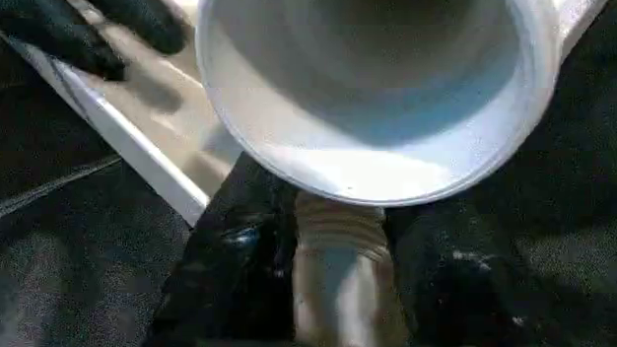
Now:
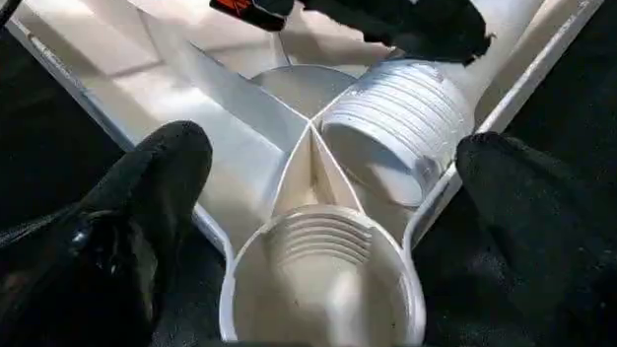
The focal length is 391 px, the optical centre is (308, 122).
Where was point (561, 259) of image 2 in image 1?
on the gripper
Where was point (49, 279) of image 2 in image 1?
on the gripper
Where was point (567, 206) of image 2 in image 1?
on the gripper
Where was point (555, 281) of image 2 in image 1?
on the gripper
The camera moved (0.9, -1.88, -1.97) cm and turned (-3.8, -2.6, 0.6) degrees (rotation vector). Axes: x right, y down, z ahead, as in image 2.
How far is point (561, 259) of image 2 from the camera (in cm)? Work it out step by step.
Same point in image 1: it moves with the camera, so can't triangulate
Depth ~ 6.6 cm
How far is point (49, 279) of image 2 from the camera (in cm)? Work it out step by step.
Same point in image 1: it moves with the camera, so can't triangulate
Depth ~ 5.3 cm
